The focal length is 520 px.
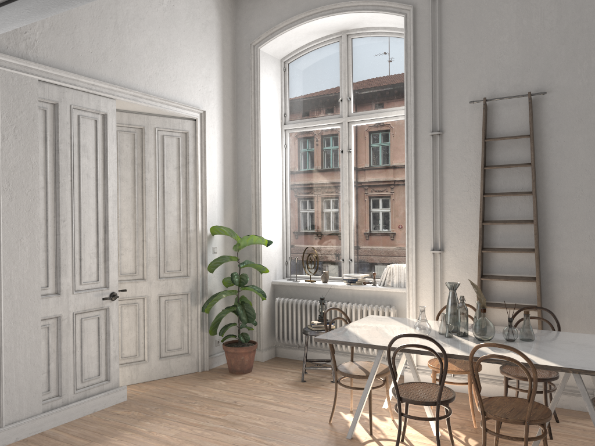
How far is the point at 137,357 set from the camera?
536cm

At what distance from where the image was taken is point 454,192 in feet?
16.4

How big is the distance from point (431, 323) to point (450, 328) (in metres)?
0.56

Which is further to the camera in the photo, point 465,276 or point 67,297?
point 465,276

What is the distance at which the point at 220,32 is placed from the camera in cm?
609

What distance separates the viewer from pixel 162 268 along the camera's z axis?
18.1ft

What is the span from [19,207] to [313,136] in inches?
137

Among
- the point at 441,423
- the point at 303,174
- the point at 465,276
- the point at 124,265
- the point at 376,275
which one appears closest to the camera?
the point at 441,423

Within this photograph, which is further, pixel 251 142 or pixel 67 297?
pixel 251 142

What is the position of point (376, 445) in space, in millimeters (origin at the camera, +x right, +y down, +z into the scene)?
(583, 1606, 3789)

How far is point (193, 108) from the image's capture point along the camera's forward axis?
5.63 m

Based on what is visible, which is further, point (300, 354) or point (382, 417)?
point (300, 354)

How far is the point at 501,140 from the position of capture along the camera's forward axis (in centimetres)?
477

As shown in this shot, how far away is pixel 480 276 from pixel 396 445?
1.94 m

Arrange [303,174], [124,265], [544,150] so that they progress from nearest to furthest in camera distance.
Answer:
[544,150], [124,265], [303,174]

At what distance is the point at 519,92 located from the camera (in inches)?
184

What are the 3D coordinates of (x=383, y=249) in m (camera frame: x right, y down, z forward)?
(0.98, 0.25, 5.91)

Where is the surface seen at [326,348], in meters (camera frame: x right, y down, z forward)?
(0.33, 1.39, 5.89)

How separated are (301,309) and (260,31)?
132 inches

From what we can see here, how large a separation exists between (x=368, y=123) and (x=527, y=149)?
1.90 metres

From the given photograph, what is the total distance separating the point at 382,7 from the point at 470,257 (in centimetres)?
272

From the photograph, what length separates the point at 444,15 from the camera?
16.5 ft

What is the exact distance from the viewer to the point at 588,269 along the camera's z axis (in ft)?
14.5
